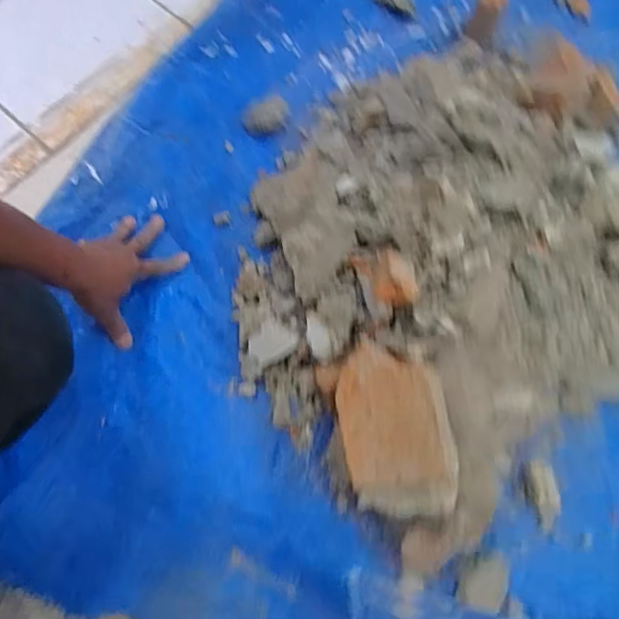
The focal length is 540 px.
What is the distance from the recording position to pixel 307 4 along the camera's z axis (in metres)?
0.801

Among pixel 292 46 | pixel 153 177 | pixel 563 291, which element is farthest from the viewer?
pixel 292 46

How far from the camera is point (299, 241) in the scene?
1.975 feet

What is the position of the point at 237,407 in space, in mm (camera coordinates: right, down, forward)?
(-89, 115, 653)

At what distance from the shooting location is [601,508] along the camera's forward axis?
0.662 metres

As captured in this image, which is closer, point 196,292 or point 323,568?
point 323,568

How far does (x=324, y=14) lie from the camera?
2.671 feet

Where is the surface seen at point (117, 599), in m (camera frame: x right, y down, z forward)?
(-0.203, 0.300, 0.572)

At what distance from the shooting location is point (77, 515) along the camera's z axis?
0.590m

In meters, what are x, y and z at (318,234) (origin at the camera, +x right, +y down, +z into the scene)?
(0.007, -0.082, 0.589)

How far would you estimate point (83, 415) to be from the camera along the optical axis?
62.8 centimetres

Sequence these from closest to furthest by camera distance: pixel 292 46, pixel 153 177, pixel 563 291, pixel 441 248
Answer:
1. pixel 441 248
2. pixel 563 291
3. pixel 153 177
4. pixel 292 46

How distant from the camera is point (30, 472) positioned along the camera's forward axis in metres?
0.590

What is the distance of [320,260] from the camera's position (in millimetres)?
596

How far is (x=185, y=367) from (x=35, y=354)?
28.1 centimetres

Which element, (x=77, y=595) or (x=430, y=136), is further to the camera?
(x=430, y=136)

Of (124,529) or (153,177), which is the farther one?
(153,177)

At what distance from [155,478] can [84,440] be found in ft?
0.307

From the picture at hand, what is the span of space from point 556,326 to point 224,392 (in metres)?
0.373

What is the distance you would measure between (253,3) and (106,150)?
31.0cm

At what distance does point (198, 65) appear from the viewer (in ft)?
2.447

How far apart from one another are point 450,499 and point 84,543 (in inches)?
14.96

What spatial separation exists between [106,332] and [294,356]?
232 mm
